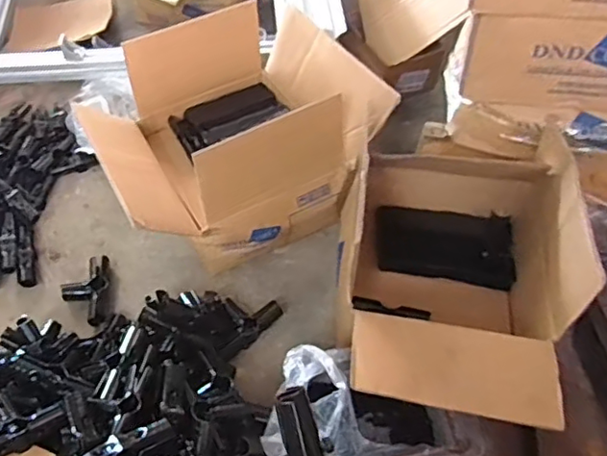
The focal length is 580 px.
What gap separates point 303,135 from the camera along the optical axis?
3.253ft

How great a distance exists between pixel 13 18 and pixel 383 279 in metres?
1.16

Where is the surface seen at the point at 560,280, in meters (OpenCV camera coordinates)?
(0.343, 0.079, 0.870)

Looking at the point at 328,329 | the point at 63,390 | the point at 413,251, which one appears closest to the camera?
the point at 63,390

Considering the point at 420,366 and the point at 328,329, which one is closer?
the point at 420,366

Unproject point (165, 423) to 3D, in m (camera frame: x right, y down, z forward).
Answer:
(-0.170, 0.241, 0.673)

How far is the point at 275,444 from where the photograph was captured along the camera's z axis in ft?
2.63

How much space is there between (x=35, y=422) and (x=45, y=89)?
911 millimetres

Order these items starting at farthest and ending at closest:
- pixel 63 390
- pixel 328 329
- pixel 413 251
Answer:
1. pixel 413 251
2. pixel 328 329
3. pixel 63 390

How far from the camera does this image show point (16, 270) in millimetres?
974

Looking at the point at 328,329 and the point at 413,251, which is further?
the point at 413,251

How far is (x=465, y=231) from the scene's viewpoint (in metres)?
1.09

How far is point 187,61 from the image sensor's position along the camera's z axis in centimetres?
113.1

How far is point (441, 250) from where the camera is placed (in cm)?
107.3

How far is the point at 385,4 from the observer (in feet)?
4.57

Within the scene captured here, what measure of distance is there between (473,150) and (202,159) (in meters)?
0.45

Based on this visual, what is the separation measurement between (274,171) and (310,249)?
0.20m

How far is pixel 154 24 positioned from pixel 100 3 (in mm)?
157

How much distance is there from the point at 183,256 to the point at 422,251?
1.385 feet

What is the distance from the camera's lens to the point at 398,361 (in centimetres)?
79.9

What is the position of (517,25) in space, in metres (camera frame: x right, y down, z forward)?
(0.269, -0.257, 0.869)

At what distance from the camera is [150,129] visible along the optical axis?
3.673 ft
